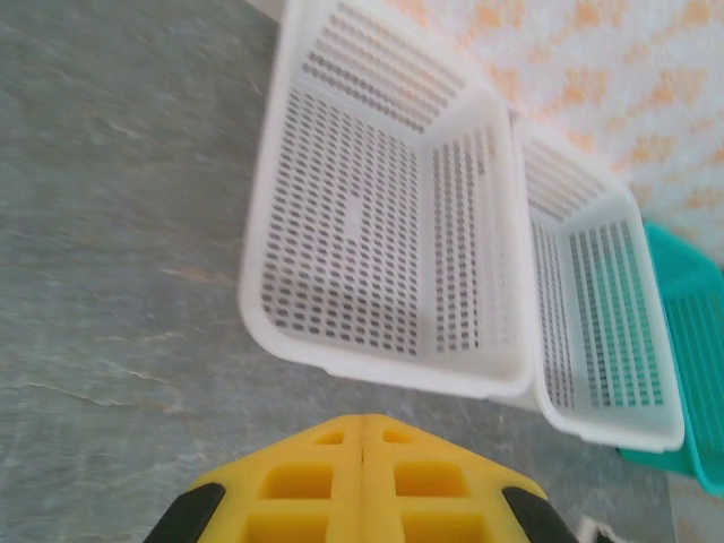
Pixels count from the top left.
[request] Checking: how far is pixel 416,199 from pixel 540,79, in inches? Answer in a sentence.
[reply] A straight line from pixel 416,199 to pixel 540,79 would be 7.6 in long.
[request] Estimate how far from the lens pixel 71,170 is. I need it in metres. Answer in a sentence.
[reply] The range from the camera to pixel 71,170 is 0.322 m.
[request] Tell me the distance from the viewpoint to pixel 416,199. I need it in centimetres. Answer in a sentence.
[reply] Pixel 416,199 sits 51.3 cm from the camera.
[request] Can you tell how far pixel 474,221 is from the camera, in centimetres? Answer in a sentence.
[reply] Along the camera's viewing axis, pixel 474,221 is 46.4 cm out.
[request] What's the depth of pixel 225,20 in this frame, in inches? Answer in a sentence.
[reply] From the viewpoint of this photo, pixel 225,20 is 17.5 in away.
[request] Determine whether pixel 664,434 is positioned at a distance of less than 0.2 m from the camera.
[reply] no
